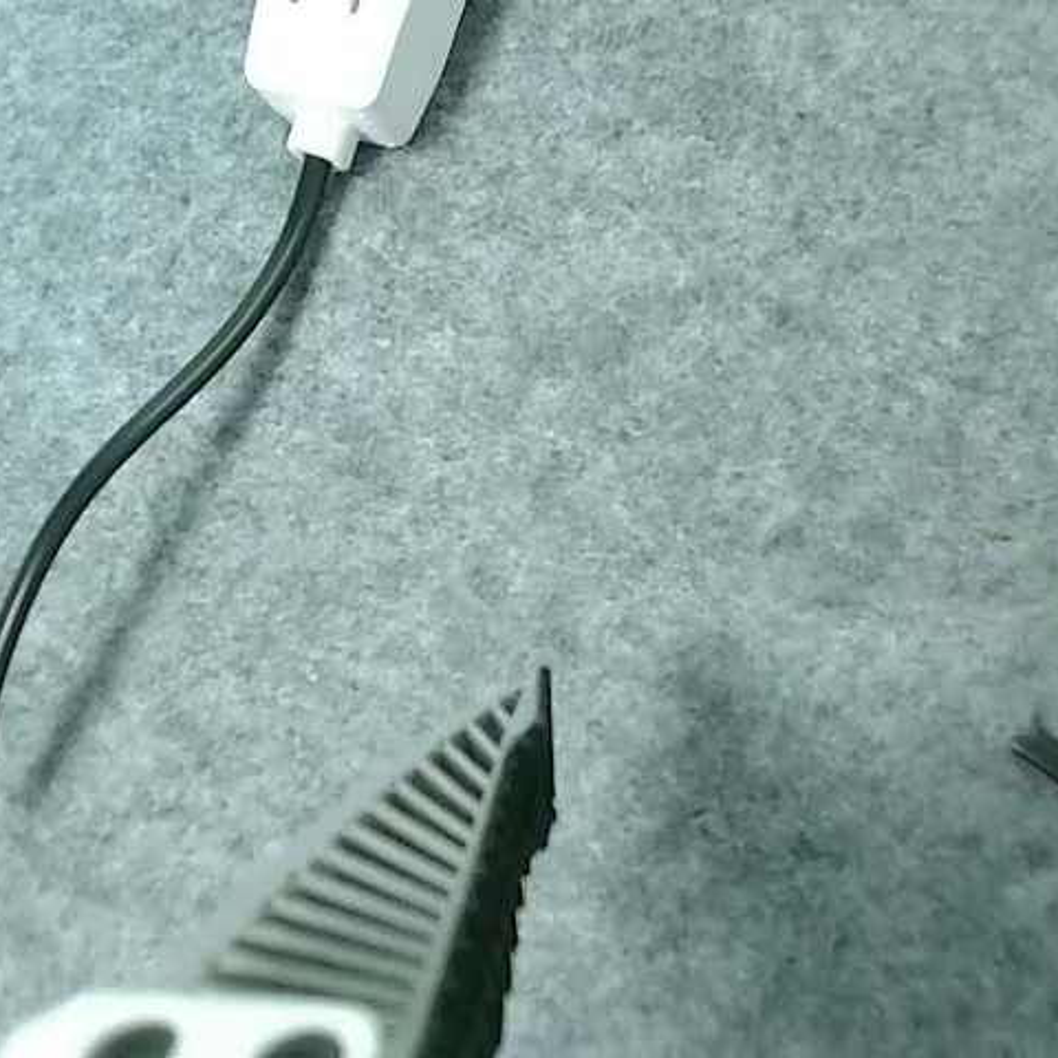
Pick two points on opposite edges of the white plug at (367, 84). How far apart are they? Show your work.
Physical span ~ 3.2 cm
Opposite edges: (252, 84), (435, 84)
Span in the image = 435 - 252 = 183 px
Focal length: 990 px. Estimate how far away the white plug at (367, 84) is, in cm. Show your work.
Depth = focal length * physical span / span in the image = 990 * 3.2 / 183 = 17.3 cm
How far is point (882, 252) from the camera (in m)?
0.168
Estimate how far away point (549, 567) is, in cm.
16.2
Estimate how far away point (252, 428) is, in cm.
17.7
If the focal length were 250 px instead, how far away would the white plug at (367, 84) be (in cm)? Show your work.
Depth = focal length * physical span / span in the image = 250 * 3.2 / 183 = 4.4 cm
